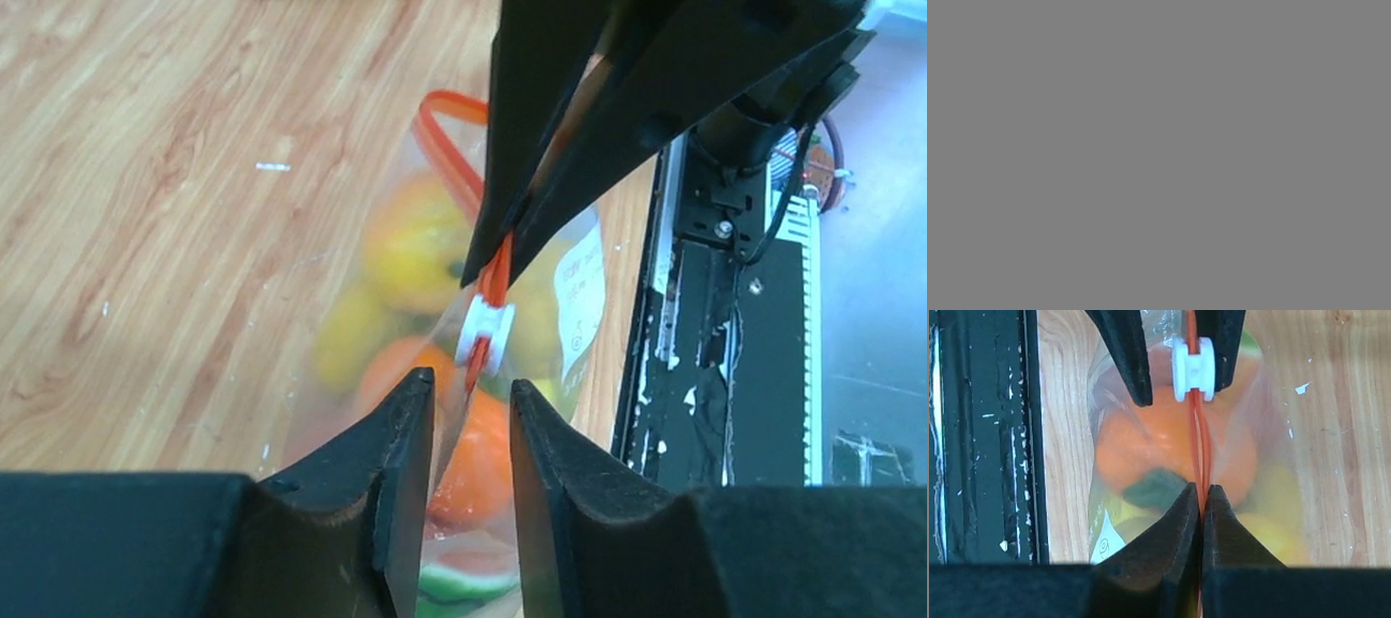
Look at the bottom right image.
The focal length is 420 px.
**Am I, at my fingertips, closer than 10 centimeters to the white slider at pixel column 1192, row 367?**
yes

